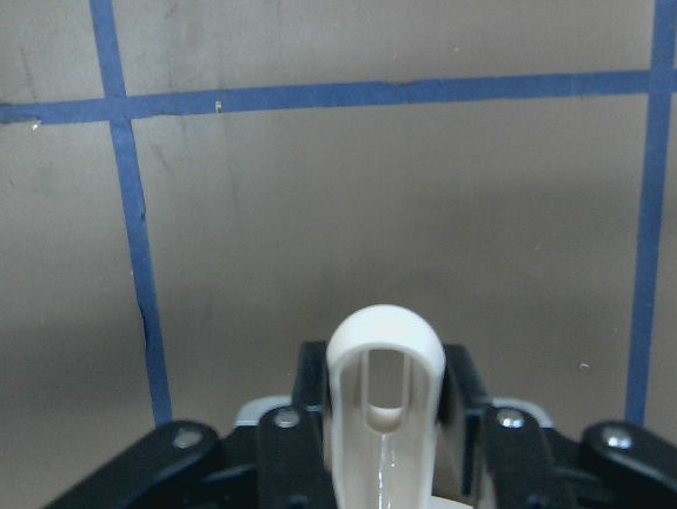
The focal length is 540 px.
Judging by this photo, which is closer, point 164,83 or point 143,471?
point 143,471

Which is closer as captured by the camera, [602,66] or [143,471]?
[143,471]

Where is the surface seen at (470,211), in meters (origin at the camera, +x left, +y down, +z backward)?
(-0.060, -0.020, -0.247)

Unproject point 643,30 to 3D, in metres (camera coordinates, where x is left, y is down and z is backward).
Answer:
(-0.128, -0.094, -0.225)

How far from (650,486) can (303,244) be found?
18.0cm

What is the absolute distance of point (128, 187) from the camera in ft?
0.830

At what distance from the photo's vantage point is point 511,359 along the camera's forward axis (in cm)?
26.2

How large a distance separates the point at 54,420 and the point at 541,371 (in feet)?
0.811

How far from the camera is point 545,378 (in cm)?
26.3

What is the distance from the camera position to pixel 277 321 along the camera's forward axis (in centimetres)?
26.4

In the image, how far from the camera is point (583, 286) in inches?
9.90

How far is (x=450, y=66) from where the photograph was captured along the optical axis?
233mm

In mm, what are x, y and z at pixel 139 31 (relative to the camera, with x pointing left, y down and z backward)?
(87, -97, -237)

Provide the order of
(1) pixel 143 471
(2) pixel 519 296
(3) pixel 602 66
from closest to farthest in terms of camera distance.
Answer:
1. (1) pixel 143 471
2. (3) pixel 602 66
3. (2) pixel 519 296

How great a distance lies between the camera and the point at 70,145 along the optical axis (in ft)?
0.820

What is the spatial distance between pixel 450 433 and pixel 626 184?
6.44 inches

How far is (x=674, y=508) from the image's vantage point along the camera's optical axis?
0.091m

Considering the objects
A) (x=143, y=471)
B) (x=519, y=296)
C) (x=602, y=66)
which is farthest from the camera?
(x=519, y=296)

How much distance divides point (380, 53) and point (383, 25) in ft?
0.038

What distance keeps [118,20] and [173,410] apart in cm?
18.7

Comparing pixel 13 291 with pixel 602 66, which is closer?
pixel 602 66

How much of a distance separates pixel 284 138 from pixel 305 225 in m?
0.041

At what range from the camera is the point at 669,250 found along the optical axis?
0.245m
